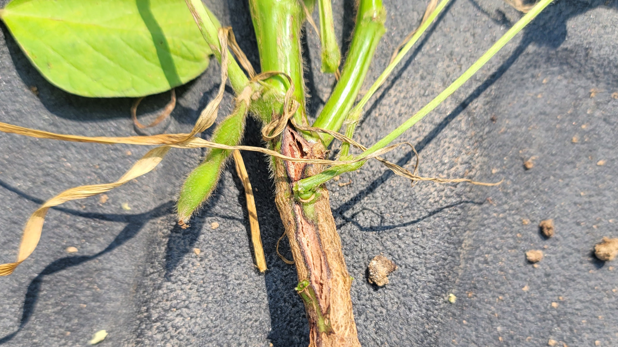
Input: Which sits further from the lens, the fuzzy green pod at column 211, row 165 or point column 504, row 151?
Output: Point column 504, row 151
Input: Need depth of the hairy stem at column 446, row 94 from the camera.
Output: 0.135 m
Input: If I'm looking through this camera, how far away is point column 144, row 253?
Output: 0.153 m
Input: How far is the green soybean leaf at column 108, row 28 from where the picture was taken?
Output: 0.144 m
